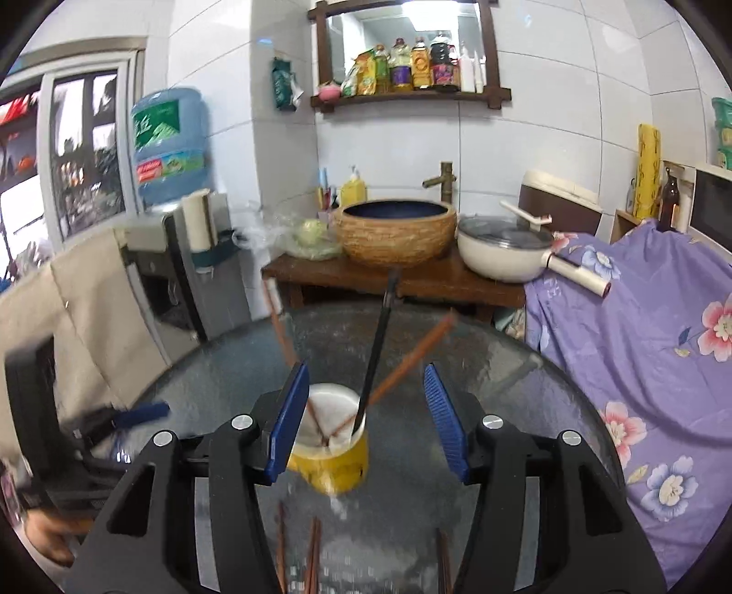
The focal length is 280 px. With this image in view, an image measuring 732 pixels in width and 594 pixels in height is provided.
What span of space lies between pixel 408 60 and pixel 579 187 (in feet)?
2.42

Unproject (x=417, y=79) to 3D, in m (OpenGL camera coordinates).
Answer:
(0.184, 0.761, -0.768)

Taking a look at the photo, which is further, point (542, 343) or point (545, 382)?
point (542, 343)

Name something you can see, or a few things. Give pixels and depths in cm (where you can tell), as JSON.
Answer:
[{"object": "water dispenser", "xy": [169, 255]}, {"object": "mug", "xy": [336, 457], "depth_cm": 21.9}]

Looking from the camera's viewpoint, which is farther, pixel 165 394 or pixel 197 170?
pixel 197 170

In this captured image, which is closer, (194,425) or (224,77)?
(194,425)

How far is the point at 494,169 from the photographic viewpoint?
91.4 centimetres

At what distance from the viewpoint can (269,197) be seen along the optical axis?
872mm

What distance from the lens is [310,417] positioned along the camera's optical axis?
0.26m

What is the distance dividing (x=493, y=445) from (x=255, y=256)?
996 millimetres

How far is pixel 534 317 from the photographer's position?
62.0 centimetres

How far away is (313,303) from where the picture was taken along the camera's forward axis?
995mm

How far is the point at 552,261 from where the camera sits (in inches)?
23.02

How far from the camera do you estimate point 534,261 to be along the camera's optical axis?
1.989ft

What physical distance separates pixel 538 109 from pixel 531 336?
0.83 metres

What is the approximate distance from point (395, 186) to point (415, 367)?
838mm

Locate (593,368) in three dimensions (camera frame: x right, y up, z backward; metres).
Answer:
(0.525, -0.170, -0.475)

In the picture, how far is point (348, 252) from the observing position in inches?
33.65
